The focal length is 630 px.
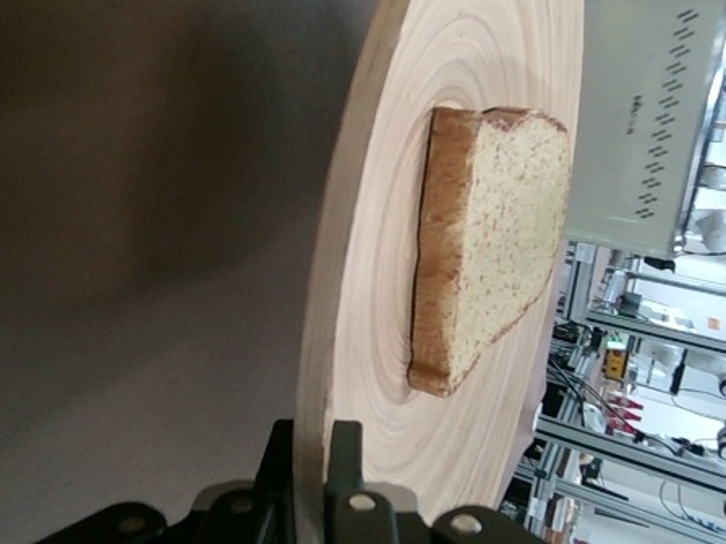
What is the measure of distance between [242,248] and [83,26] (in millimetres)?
113

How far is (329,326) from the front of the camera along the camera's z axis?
0.132m

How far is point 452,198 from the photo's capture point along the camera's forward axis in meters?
0.222

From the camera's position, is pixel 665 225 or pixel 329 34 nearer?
pixel 329 34

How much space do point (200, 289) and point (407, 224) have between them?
3.38 inches

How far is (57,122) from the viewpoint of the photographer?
170 mm

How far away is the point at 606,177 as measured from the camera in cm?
53.2

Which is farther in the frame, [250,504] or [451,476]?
[451,476]

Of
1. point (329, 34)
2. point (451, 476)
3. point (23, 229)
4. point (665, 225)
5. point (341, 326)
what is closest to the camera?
point (341, 326)

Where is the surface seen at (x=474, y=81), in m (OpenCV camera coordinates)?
(0.042, -0.073, 0.237)

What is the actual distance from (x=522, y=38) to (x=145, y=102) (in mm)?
159

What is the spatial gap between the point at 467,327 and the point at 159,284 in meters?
0.119

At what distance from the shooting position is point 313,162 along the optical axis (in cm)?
29.9

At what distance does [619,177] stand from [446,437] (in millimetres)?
334

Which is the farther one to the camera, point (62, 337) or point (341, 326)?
point (62, 337)

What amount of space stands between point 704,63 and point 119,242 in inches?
18.38

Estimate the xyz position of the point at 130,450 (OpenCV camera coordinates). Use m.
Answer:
(-0.084, 0.064, 0.227)

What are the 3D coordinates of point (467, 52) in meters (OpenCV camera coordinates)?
(0.037, -0.079, 0.222)

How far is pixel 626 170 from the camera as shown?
524 mm

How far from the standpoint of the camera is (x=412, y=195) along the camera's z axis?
8.53 inches

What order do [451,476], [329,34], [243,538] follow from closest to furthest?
[243,538]
[329,34]
[451,476]

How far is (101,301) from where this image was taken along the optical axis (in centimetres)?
19.9

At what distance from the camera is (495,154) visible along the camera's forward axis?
232mm
